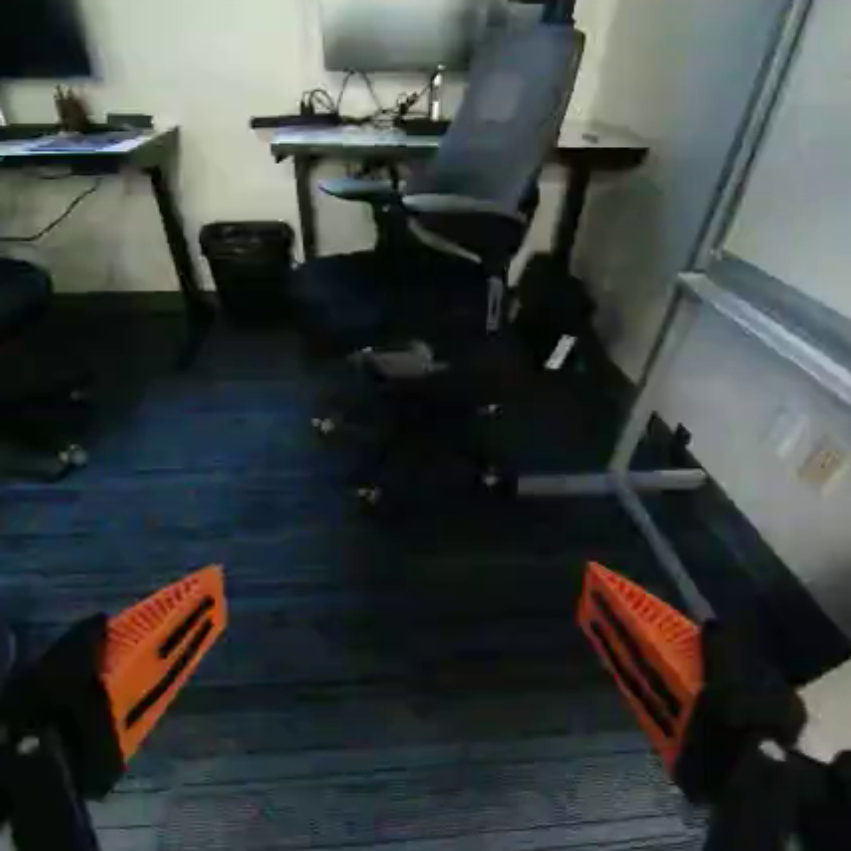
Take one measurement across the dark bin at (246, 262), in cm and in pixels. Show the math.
Physical size ≈ 42.5 cm
Endpoints: (246, 222), (246, 323)
Size in pixels = 323 − 222 = 101 px
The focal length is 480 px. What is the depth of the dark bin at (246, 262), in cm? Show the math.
Depth = focal length × physical size / size in pixels = 480 × 42.5 / 101 = 202.0 cm
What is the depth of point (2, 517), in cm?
132.1
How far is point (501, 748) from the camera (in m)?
0.905
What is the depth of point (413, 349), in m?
1.233
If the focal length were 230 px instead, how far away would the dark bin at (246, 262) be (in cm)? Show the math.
Depth = focal length × physical size / size in pixels = 230 × 42.5 / 101 = 96.8 cm
